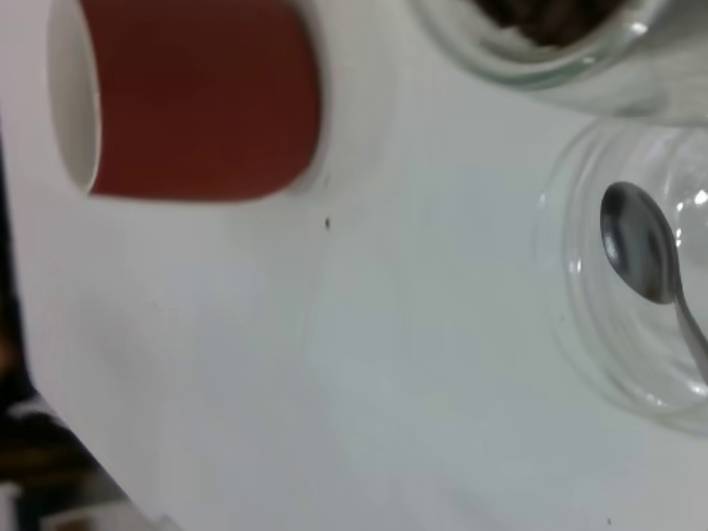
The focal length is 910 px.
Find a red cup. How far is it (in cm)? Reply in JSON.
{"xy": [185, 78], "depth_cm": 33.1}
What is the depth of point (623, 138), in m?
0.246
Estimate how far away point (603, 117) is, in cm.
25.1
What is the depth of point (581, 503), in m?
0.287
